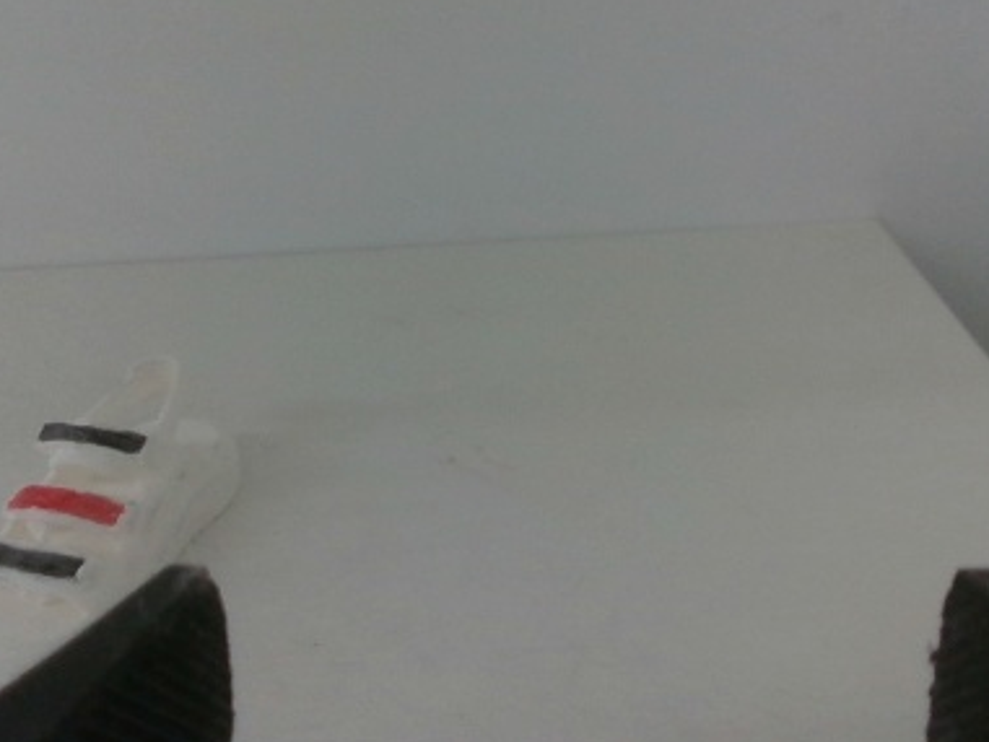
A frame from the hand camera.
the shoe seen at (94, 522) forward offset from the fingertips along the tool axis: 234 mm
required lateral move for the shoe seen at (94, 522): left
